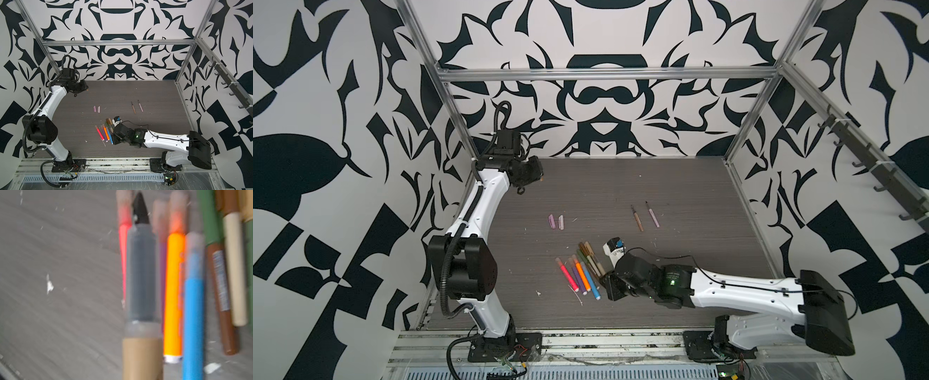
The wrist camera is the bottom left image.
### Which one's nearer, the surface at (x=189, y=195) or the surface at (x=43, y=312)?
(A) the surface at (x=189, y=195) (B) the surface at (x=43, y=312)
(A)

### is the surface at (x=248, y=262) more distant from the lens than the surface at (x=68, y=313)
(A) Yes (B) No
(B)

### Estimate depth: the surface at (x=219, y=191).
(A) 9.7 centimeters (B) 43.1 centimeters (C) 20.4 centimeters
(C)

